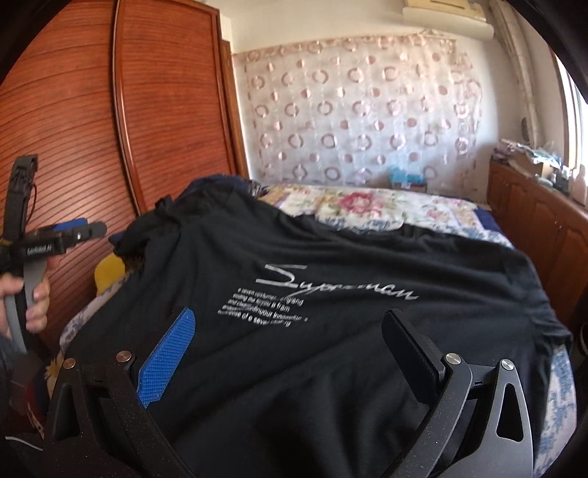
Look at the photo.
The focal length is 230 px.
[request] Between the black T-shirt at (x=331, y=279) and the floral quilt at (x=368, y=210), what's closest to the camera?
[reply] The black T-shirt is closer.
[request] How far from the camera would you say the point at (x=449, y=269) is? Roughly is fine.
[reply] Around 9 inches.
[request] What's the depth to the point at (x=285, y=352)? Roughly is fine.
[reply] Its depth is about 7 inches.
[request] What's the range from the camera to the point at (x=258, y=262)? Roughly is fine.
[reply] 12 inches.
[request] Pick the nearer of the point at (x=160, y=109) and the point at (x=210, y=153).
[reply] the point at (x=160, y=109)
